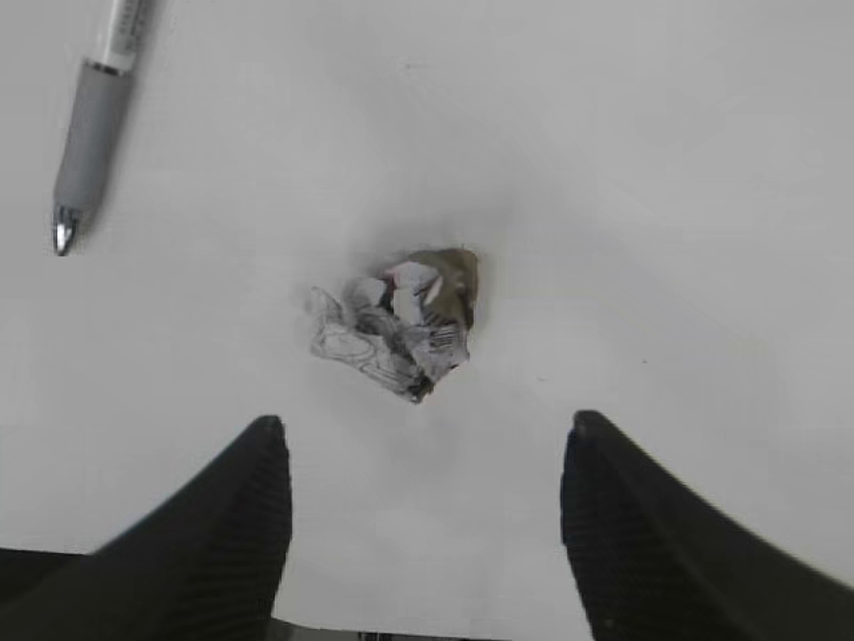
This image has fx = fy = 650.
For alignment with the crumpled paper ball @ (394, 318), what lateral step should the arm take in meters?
Left: 0.007 meters.
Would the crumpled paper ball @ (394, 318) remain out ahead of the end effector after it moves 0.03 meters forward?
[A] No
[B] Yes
B
